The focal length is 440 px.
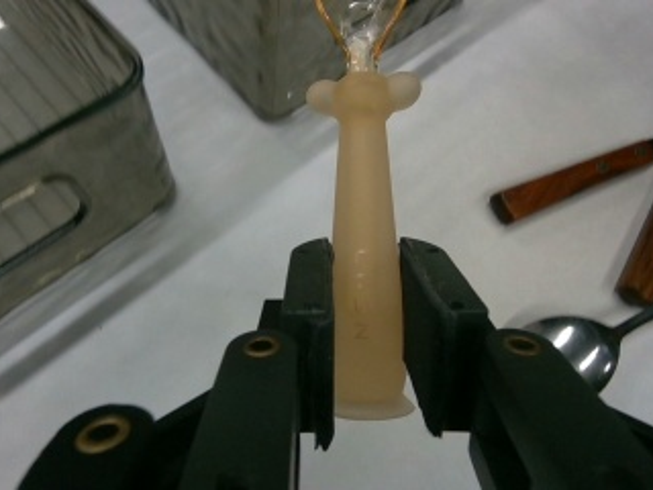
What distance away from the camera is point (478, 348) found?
0.231ft

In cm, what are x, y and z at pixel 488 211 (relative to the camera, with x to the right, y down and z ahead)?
(7.8, -1.6, 21.2)

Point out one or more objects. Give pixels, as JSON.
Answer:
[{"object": "small wire whisk", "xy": [364, 215]}]

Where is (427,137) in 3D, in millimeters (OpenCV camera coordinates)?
(51, -54, 221)

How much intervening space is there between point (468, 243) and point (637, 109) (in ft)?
0.464

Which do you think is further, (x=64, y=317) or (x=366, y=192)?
(x=64, y=317)

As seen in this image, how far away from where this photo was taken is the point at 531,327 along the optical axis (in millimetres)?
188

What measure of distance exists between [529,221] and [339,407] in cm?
16.6

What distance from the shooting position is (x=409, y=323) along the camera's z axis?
0.084 m

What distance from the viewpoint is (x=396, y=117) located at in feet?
0.730

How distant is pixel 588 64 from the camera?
0.255 m

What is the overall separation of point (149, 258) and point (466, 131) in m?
0.163

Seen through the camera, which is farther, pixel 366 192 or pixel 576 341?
pixel 576 341

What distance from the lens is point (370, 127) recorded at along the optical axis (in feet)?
0.283

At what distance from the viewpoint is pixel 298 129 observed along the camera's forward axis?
0.696 feet

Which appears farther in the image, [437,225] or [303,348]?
[437,225]

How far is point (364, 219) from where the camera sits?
8.3 centimetres

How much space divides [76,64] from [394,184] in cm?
15.0
